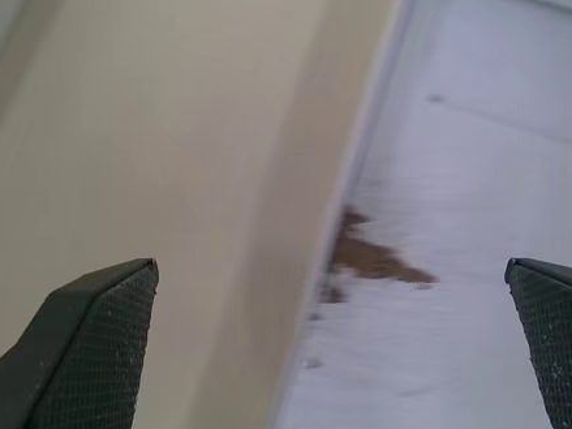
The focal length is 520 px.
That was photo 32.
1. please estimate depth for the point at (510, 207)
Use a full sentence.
From the viewpoint of this photo, the point at (510, 207) is 0.160 m away.
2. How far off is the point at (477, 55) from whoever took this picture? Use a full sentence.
The distance from the camera to the point at (477, 55) is 0.172 m.
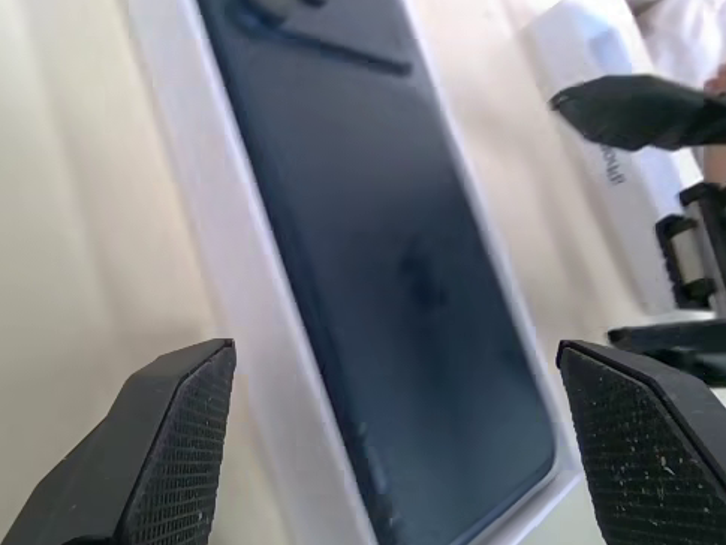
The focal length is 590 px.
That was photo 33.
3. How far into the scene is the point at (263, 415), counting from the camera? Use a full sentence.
The depth of the point at (263, 415) is 0.123 m.
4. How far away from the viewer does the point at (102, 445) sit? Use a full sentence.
Relative to the camera, the point at (102, 445) sits at a depth of 0.066 m.
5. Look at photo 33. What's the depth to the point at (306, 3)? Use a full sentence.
From the lens, the point at (306, 3) is about 0.159 m away.
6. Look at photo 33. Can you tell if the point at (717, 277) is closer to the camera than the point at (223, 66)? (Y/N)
N
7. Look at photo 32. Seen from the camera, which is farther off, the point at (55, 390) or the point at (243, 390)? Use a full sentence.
Of the point at (55, 390) and the point at (243, 390), the one sitting further away is the point at (243, 390).
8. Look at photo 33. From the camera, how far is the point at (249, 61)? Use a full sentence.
The distance from the camera to the point at (249, 61) comes out to 0.131 m.
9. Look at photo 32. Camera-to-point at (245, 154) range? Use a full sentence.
The point at (245, 154) has a depth from the camera of 0.164 m.
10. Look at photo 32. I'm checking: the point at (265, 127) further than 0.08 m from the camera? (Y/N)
Y
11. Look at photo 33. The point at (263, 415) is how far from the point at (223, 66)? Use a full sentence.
A straight line from the point at (223, 66) to the point at (263, 415) would be 0.075 m long.
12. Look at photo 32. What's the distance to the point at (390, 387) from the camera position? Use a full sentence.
Along the camera's viewing axis, the point at (390, 387) is 0.144 m out.
